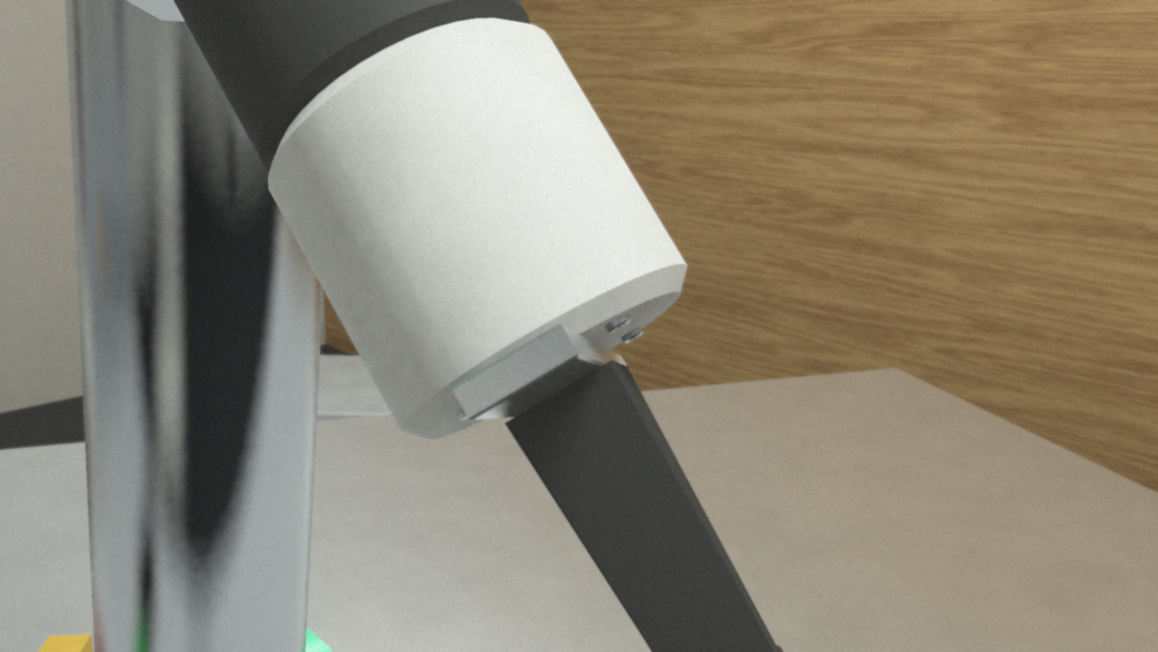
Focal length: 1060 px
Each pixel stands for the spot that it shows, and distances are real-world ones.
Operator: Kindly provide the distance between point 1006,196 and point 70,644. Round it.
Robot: 211 cm
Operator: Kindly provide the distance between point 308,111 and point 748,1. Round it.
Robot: 266 cm
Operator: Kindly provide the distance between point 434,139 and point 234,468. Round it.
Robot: 23 cm
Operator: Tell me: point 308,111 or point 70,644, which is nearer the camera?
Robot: Point 308,111
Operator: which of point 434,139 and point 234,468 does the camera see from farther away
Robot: Point 234,468
